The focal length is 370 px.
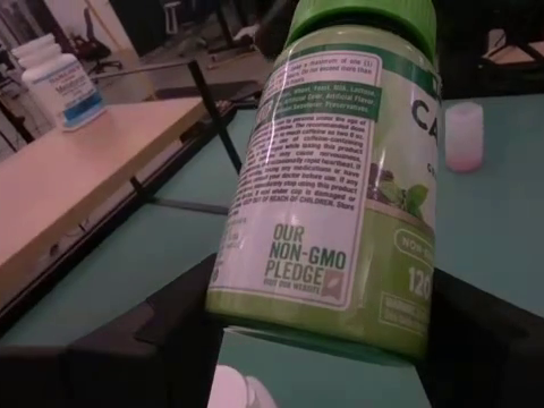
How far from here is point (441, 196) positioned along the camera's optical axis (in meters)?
0.344

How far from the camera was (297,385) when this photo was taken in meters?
0.249

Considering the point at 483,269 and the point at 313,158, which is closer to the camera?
the point at 313,158

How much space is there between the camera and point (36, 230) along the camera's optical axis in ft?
0.740

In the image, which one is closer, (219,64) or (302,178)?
(302,178)

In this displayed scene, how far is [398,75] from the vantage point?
0.081 metres

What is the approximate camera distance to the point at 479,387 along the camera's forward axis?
65 mm

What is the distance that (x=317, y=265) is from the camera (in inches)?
2.61

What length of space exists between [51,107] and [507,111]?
48.6 cm

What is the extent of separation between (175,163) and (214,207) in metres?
0.146

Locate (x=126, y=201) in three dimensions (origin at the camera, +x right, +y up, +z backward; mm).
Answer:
(-197, 4, -499)

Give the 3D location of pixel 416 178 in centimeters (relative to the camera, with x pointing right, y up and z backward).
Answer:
(3.0, 0.5, -7.6)

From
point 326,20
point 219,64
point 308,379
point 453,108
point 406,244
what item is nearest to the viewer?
point 406,244

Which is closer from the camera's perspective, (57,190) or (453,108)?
(57,190)

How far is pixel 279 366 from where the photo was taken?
0.264m

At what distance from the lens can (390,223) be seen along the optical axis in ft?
0.231

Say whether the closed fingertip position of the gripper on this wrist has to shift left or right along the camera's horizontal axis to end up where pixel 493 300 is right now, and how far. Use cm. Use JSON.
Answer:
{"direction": "right", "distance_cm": 3.3}

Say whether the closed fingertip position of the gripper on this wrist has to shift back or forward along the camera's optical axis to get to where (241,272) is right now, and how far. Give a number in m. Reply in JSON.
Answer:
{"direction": "back", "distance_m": 0.039}

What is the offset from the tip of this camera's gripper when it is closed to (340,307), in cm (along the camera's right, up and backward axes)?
(0.1, 0.2, 4.6)

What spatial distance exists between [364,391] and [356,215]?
0.206 metres

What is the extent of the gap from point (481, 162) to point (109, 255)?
0.423 meters

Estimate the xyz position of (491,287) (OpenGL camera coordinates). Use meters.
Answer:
(0.157, -0.060, -0.259)

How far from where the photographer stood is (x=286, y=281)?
0.217 ft

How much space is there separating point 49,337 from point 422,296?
1.330 ft

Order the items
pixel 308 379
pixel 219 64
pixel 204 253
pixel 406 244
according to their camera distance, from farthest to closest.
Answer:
1. pixel 219 64
2. pixel 204 253
3. pixel 308 379
4. pixel 406 244

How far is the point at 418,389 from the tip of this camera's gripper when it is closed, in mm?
168

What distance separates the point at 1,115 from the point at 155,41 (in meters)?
2.048
